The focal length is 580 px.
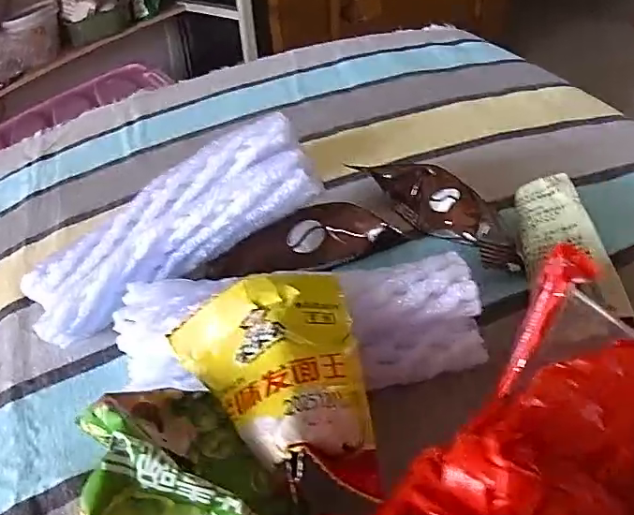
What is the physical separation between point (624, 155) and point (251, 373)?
0.226 m

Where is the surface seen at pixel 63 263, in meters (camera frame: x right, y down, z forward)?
(-0.090, -0.002, 0.190)

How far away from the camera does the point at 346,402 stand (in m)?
0.130

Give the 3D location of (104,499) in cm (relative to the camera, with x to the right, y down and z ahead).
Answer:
(-4.8, 4.8, 11.1)

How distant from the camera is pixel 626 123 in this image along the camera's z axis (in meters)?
0.293

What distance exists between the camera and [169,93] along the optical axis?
0.390 metres

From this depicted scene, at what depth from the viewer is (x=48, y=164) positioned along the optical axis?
0.340 metres

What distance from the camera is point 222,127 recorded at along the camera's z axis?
0.332 meters

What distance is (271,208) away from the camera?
0.179m

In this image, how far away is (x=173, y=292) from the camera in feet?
0.567

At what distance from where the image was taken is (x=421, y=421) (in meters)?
0.155

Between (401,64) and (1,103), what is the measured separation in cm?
103.7

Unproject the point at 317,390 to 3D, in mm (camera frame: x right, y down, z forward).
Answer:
(0, 30, 128)

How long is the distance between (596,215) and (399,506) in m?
0.176

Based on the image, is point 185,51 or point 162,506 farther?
point 185,51

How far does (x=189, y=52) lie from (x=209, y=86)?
1.071 metres

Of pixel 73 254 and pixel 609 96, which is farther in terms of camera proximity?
pixel 609 96

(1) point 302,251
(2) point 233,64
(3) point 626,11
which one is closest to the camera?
(1) point 302,251

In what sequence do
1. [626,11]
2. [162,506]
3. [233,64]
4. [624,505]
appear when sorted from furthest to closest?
[626,11]
[233,64]
[162,506]
[624,505]

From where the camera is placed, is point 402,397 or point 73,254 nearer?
point 402,397

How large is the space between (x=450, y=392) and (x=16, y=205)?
0.894 ft

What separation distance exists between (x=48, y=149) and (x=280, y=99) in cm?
16.0

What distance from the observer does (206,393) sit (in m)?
0.139
